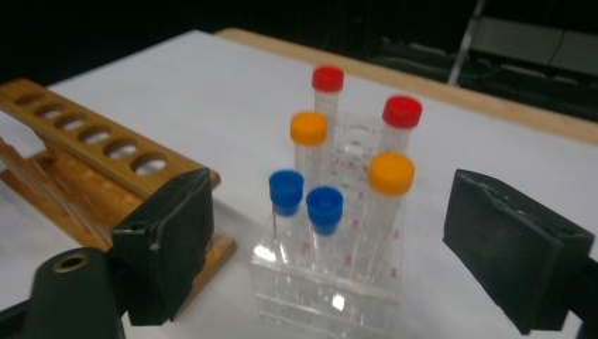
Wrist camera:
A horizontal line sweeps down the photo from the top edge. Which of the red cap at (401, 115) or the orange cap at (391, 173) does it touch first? the red cap
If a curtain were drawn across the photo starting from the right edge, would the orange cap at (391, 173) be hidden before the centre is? yes
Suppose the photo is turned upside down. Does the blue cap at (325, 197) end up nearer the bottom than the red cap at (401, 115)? no
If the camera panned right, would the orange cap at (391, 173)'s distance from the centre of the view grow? no
